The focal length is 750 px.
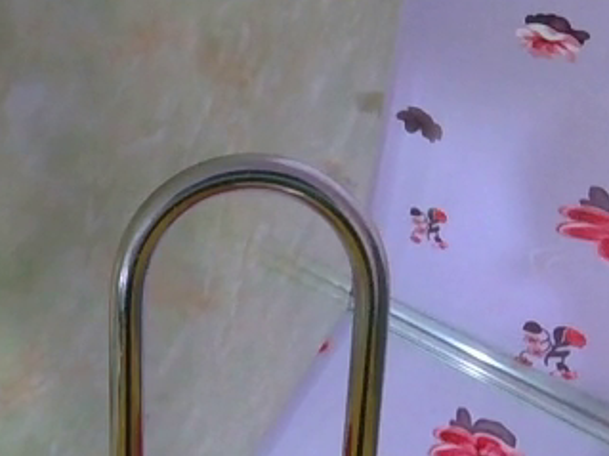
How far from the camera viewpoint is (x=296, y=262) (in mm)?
584

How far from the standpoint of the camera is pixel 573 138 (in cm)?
59.5

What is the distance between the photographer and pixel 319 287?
701 millimetres

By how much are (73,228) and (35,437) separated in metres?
0.11

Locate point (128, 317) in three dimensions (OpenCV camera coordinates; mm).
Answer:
(-19, 10, 81)

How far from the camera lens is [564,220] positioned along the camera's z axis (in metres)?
0.67

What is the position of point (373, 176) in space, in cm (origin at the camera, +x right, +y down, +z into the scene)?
(6.0, -4.6, 69.8)

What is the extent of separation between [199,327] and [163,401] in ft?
0.17

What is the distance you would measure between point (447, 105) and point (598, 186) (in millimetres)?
133

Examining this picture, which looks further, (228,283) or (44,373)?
(228,283)

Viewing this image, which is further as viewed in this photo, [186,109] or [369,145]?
[369,145]

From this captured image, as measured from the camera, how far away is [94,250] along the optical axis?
11.40 inches

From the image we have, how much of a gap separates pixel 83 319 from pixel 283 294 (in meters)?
0.30

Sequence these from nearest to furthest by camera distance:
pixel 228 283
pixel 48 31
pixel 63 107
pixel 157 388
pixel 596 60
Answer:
1. pixel 48 31
2. pixel 63 107
3. pixel 157 388
4. pixel 228 283
5. pixel 596 60

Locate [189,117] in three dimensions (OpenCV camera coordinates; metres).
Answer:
(-0.049, -0.046, 0.317)

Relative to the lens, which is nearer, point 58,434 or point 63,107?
point 63,107

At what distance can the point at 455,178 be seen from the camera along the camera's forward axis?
693 mm

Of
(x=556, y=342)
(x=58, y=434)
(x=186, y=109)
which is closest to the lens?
(x=186, y=109)

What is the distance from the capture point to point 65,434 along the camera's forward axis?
1.109ft

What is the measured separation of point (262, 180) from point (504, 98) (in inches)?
21.68

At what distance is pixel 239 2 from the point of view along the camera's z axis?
31.2 centimetres

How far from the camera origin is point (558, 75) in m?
0.56

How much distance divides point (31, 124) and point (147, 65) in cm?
5.9
